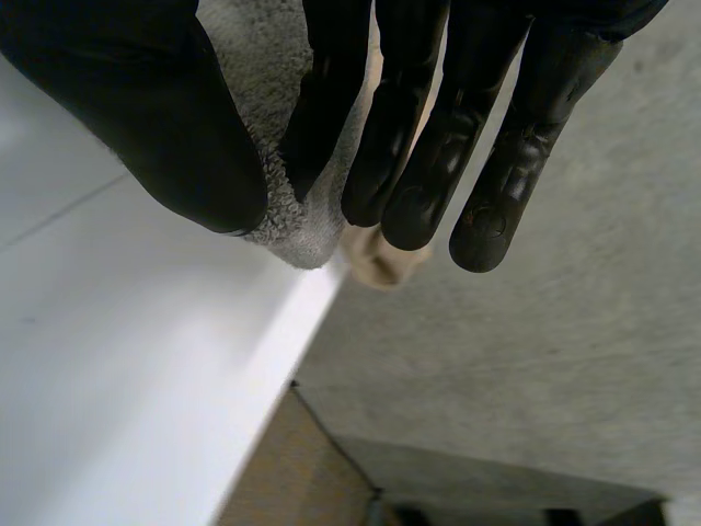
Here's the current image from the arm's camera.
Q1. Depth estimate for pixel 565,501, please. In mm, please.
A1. 1080

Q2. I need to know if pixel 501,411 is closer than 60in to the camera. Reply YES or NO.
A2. YES.

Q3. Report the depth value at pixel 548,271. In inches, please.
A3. 28.3

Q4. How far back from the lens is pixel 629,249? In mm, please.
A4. 649

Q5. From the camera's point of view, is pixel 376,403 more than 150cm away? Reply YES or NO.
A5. NO.

